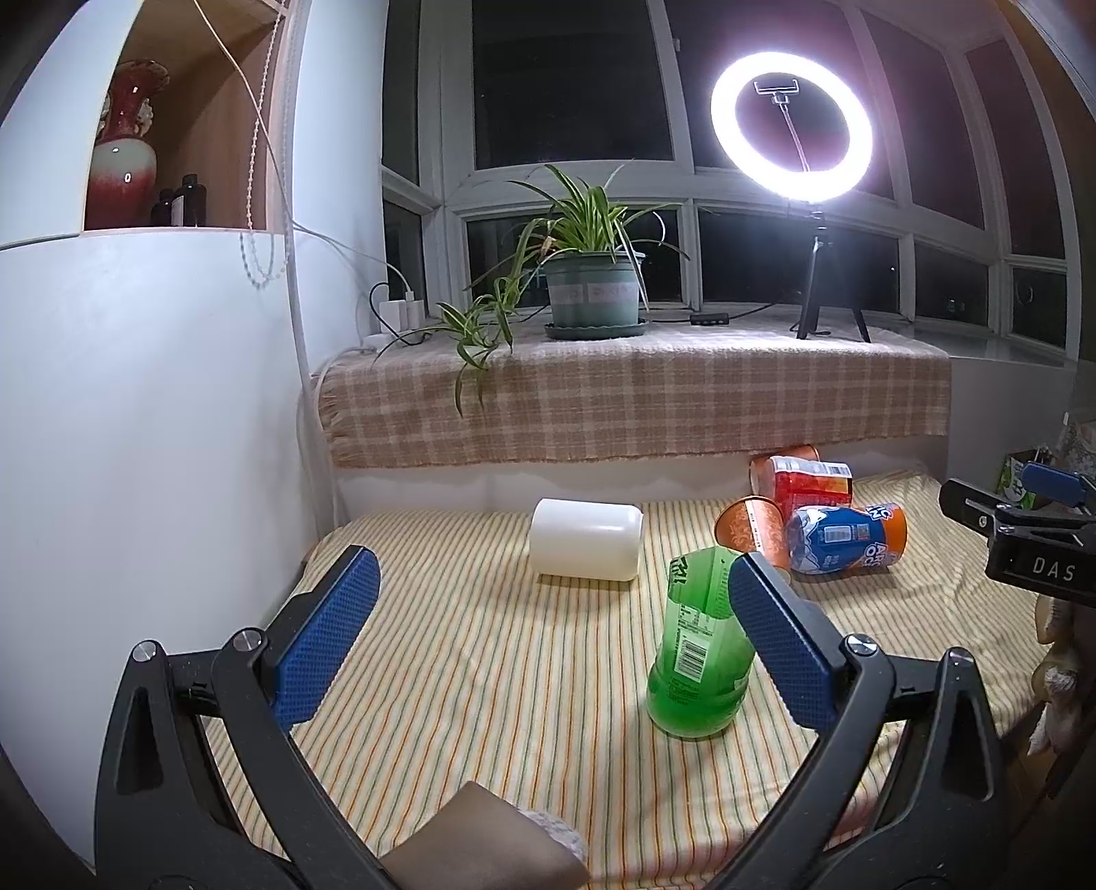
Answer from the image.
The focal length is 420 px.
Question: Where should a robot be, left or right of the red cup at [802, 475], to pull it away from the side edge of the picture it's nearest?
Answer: left

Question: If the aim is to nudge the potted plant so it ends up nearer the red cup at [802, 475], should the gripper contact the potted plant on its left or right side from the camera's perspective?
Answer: left

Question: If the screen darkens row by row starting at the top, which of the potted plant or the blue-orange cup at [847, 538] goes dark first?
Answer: the potted plant

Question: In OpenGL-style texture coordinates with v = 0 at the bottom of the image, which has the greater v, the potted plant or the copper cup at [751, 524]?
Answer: the potted plant

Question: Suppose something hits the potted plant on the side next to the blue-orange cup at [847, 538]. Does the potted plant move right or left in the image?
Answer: left

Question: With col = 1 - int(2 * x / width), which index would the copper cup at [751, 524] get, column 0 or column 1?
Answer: column 0

